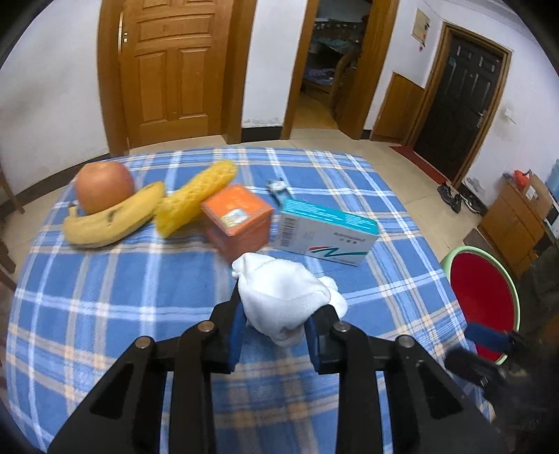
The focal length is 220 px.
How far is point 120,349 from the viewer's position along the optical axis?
11.5 centimetres

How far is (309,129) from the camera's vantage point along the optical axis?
1990mm

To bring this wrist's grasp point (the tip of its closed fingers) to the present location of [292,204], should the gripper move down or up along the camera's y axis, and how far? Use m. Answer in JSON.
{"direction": "up", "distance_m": 0.057}

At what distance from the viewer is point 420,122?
6.741 ft

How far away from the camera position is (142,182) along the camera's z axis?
0.247 m

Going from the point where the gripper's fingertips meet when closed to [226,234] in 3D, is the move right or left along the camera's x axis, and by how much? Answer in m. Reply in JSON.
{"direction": "left", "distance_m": 0.036}

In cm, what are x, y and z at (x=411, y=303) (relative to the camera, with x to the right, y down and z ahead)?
(14.0, 7.5, 18.2)

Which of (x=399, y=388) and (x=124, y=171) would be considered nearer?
(x=399, y=388)

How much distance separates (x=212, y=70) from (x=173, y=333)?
5.490ft

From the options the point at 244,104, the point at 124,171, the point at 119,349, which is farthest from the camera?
the point at 244,104

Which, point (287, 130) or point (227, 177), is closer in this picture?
point (227, 177)

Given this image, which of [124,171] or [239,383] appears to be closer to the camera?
[239,383]

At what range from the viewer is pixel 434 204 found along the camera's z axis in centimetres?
145.7

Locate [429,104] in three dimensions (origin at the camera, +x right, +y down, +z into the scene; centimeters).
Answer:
(195.2, -162.0, 185.9)

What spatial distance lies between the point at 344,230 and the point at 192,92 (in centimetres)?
163.9

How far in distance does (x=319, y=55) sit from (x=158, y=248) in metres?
4.534

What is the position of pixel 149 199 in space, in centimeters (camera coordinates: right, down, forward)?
(-13.2, -3.2, 19.3)

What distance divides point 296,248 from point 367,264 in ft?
0.260

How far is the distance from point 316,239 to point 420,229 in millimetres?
1340

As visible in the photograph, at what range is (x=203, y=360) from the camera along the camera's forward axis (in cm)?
6.2

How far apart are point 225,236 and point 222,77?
163.0 cm

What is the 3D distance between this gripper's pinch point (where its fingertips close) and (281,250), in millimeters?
78

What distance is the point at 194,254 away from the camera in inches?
7.41

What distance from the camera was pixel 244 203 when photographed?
16.8 centimetres

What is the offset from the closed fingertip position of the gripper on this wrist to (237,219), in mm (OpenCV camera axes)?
(-29, -43, 26)

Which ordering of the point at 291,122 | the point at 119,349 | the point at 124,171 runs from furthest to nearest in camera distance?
the point at 291,122, the point at 124,171, the point at 119,349

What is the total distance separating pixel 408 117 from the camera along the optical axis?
2.044 meters
